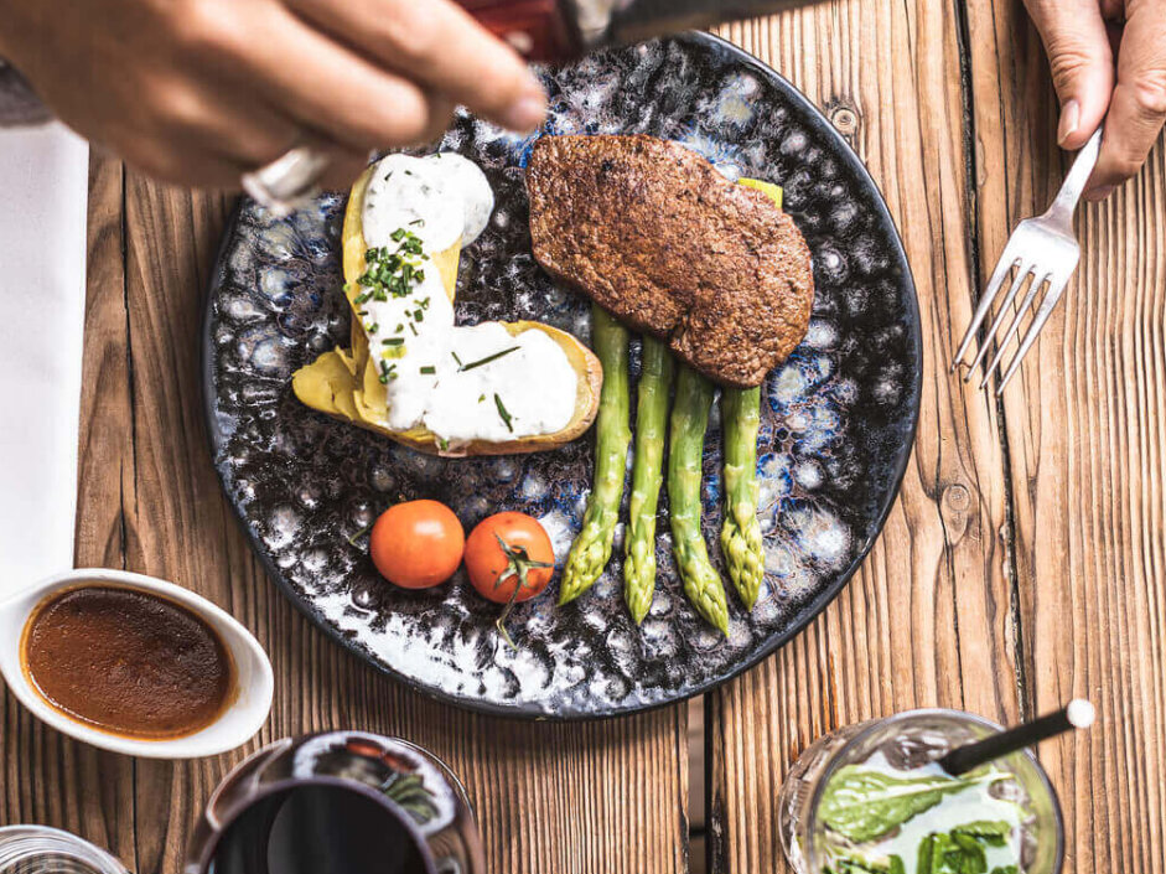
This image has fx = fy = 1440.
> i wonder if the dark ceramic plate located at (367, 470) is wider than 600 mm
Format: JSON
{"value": false}
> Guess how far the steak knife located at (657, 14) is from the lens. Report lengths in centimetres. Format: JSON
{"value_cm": 40.3}
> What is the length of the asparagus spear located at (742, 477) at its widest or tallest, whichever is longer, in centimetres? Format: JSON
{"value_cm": 15.8}
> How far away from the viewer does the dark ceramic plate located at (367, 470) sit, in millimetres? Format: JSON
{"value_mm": 537}
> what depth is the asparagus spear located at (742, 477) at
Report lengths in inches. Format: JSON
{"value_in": 20.9}
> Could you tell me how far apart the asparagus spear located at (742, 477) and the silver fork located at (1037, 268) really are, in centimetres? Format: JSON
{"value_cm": 13.8}
